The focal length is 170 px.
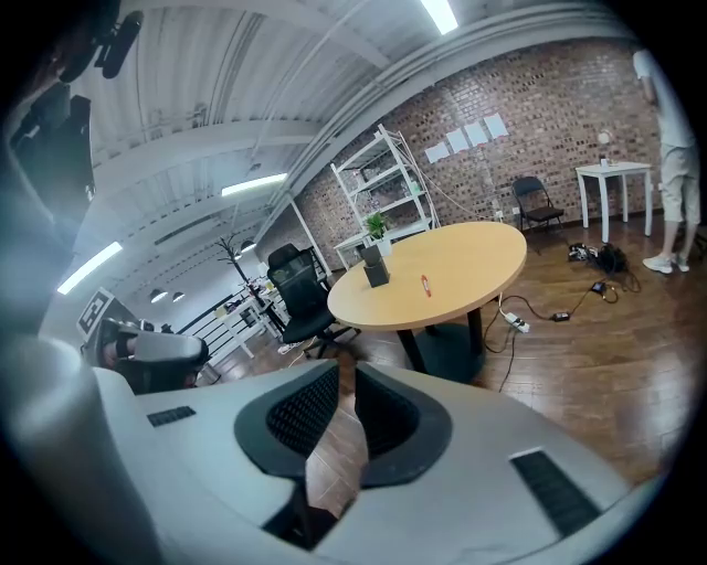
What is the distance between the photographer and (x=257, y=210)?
13.172 ft

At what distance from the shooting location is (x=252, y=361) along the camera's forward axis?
210.7cm

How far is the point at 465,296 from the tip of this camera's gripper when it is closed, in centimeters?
39.3

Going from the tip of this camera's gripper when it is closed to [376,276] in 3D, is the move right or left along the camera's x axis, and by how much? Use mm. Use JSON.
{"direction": "right", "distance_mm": 106}

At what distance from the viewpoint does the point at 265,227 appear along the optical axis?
494.1cm

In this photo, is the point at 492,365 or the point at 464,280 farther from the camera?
the point at 492,365

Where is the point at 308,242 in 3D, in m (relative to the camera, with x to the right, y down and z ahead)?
(-1.182, -1.083, 4.450)

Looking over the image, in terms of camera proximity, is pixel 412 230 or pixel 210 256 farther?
pixel 210 256

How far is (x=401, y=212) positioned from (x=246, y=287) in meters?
2.63

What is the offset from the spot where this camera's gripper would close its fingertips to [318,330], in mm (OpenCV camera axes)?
(-237, 312, 1090)

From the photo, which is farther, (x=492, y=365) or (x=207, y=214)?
(x=207, y=214)

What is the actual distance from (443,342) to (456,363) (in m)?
0.20

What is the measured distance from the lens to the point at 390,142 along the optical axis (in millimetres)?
1579

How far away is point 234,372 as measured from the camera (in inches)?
79.92

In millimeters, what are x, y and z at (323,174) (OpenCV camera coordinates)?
(-583, -2185, 3051)

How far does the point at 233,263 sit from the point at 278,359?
4.515 ft

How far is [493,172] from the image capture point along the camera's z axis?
148.7cm

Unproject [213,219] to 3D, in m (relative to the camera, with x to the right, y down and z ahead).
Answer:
(-3.084, -1.400, 2.978)

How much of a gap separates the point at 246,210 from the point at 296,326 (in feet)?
12.68

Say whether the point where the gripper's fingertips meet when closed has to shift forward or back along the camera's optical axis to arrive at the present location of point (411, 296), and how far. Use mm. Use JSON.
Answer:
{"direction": "forward", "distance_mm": 390}

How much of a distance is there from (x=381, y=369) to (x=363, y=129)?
3.19 m

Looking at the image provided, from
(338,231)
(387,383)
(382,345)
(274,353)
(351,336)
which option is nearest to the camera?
(387,383)

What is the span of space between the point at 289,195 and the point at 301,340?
3.89 metres

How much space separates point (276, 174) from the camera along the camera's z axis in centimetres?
237.4

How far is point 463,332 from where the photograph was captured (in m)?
1.02

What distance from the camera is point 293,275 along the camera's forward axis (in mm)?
1607

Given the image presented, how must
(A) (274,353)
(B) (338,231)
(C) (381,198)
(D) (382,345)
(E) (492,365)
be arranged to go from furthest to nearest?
(B) (338,231) > (C) (381,198) > (A) (274,353) > (D) (382,345) > (E) (492,365)
